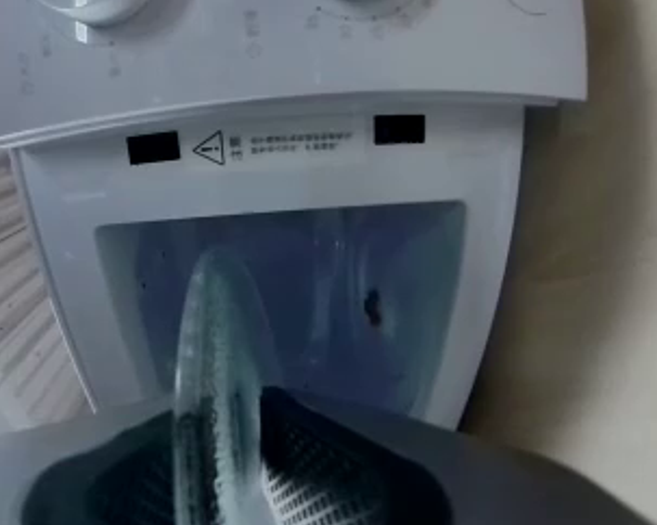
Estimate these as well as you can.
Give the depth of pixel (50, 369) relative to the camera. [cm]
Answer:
202.7 centimeters
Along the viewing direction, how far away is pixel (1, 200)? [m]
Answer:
1.525 meters
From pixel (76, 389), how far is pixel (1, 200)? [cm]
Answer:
185.8 centimeters
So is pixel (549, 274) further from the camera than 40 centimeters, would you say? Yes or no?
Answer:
no
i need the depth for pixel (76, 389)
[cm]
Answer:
236.4 centimeters
